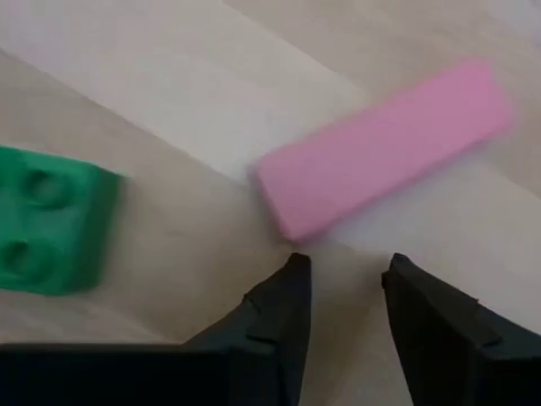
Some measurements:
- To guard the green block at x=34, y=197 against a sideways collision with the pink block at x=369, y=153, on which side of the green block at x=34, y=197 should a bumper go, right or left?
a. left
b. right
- b
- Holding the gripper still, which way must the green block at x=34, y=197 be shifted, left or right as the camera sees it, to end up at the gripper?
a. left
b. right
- b
